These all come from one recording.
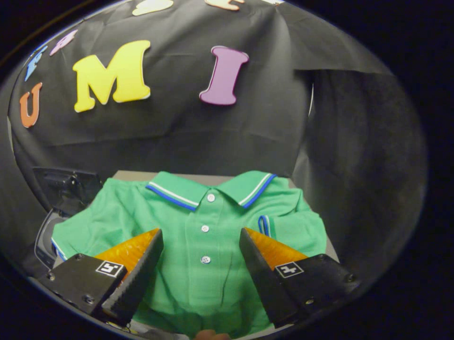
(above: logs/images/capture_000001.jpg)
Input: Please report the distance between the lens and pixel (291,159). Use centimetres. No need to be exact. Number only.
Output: 68
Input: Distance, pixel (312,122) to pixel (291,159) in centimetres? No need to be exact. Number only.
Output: 23
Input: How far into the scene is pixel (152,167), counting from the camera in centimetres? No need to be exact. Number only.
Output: 61
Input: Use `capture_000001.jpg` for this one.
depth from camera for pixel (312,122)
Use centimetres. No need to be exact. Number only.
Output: 53
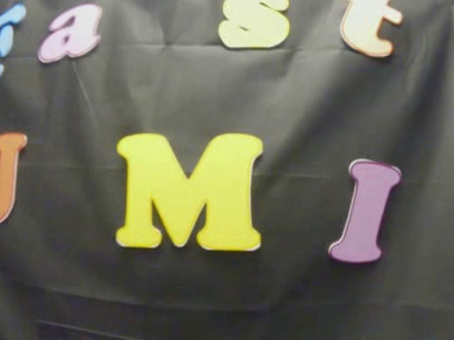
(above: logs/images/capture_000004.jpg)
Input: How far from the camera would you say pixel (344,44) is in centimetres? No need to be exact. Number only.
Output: 91
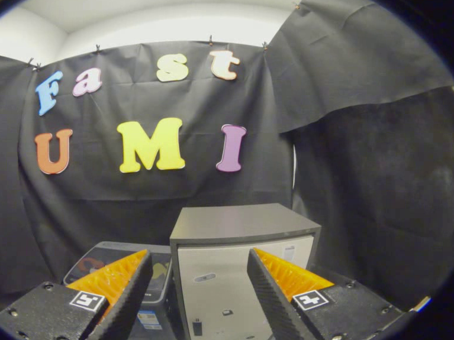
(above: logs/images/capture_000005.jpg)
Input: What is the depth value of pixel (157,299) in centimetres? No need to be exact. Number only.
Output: 40
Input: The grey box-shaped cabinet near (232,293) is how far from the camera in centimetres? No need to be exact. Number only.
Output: 44
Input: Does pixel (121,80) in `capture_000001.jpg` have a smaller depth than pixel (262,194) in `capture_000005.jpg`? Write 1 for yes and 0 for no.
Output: 1
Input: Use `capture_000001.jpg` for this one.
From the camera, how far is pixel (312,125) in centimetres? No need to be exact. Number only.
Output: 54
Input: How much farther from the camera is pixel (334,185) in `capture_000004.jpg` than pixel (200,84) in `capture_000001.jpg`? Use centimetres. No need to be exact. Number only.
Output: 38
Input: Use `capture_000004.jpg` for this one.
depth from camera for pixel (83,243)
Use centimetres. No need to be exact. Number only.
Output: 88
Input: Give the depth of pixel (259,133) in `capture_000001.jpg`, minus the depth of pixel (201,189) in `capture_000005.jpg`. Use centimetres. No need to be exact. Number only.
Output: -44
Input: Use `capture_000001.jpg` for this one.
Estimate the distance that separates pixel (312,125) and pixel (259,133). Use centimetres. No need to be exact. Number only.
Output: 24
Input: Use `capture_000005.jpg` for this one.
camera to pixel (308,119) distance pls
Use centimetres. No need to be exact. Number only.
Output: 82
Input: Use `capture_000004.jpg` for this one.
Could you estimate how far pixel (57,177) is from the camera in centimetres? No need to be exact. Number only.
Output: 91
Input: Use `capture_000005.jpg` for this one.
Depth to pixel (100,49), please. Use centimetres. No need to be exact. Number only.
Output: 84
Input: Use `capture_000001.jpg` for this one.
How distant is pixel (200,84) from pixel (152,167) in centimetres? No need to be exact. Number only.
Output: 44
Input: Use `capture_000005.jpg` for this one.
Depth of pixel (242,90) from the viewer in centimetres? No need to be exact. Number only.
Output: 108
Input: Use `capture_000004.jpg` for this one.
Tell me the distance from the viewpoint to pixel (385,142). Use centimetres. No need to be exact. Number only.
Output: 85
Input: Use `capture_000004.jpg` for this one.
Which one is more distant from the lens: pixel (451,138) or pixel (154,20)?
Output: pixel (154,20)
